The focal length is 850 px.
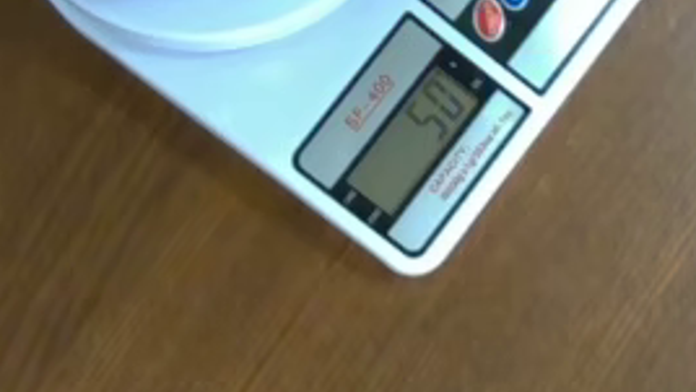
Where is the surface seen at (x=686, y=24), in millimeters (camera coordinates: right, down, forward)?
(129, -64, 317)

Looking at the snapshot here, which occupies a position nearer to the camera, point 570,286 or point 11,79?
point 570,286

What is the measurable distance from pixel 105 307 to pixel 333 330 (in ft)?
0.271

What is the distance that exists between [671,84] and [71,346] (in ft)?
0.787

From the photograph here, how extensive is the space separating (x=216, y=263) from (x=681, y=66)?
188mm

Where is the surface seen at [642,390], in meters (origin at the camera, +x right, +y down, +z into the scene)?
(0.106, 0.070, 0.291)

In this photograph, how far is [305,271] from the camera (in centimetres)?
30.6

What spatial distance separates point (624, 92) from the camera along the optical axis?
313 mm

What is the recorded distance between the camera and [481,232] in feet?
1.001

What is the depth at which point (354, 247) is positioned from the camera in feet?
1.005

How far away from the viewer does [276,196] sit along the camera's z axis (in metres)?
0.312

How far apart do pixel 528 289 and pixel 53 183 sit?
0.582 feet

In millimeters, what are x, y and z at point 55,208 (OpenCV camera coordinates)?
(-106, 6, 315)

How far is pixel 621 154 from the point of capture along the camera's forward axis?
1.011ft

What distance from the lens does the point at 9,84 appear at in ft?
1.070

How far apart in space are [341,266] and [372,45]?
0.078 meters

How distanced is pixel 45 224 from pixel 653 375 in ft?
0.743

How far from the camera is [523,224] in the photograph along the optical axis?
30.5 centimetres

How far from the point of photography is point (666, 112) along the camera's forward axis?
1.019ft

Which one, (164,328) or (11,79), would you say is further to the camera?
(11,79)

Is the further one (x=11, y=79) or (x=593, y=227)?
(x=11, y=79)
